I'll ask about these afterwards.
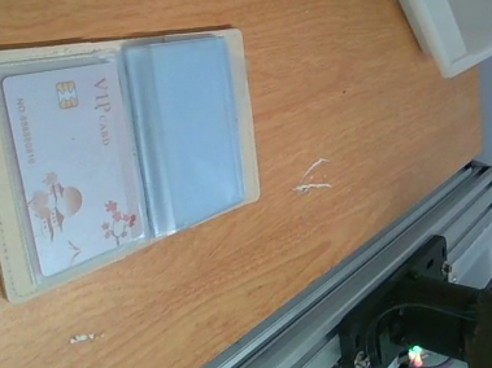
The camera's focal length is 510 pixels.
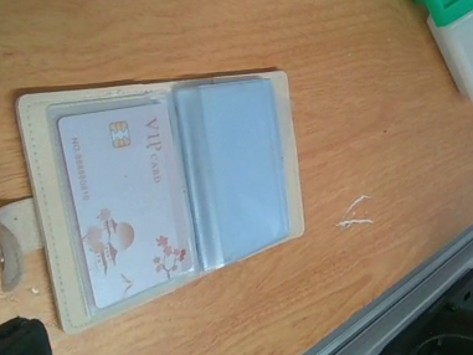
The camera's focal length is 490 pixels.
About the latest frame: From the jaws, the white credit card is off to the left as seen in the photo.
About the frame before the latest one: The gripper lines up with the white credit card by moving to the left.
